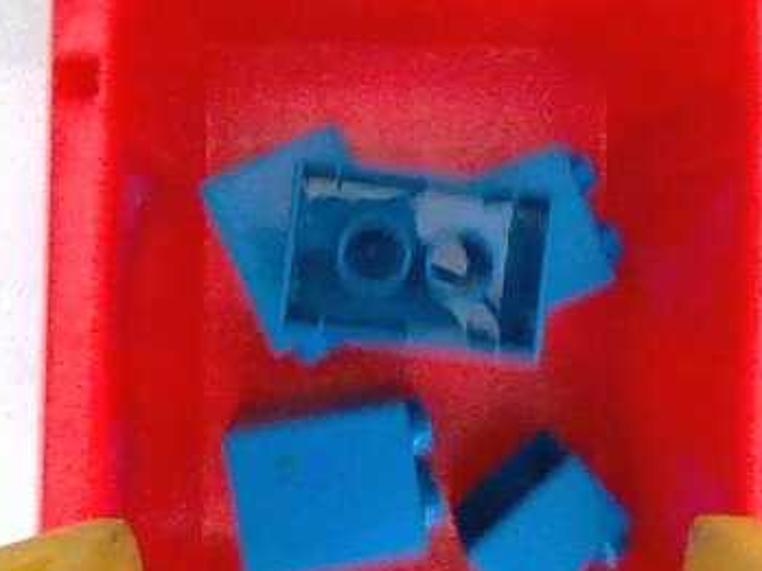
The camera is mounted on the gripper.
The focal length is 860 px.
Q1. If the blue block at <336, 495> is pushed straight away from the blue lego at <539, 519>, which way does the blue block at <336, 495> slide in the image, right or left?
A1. Left.

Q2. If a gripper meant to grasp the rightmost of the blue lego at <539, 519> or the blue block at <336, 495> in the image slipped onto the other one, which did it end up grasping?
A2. The blue block.

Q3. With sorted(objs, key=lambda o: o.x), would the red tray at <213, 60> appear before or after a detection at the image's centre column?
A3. Before.

